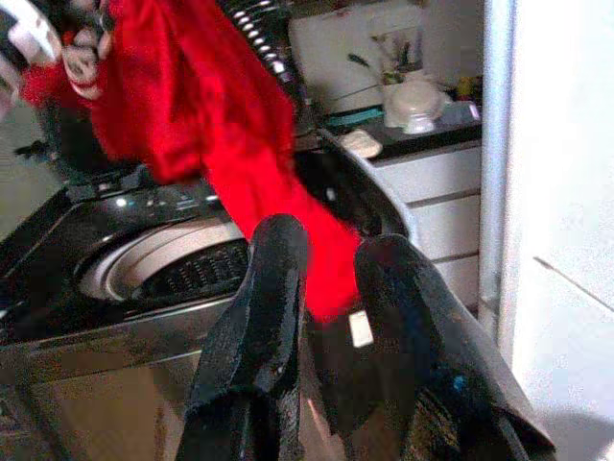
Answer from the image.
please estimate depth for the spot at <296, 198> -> 45.8 centimetres or so.
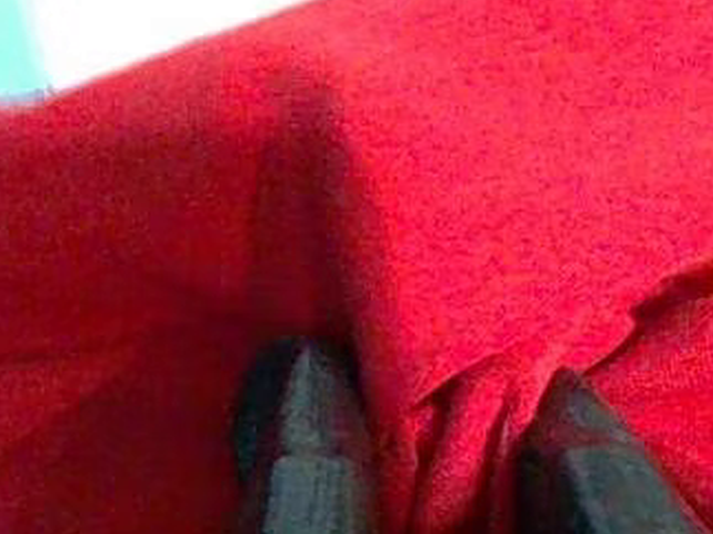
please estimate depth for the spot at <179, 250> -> 9.5 centimetres or so.
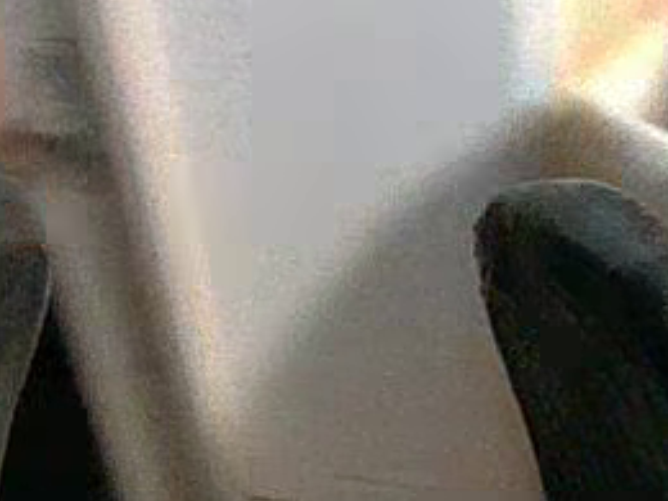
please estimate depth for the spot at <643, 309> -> 7.7 centimetres or so.
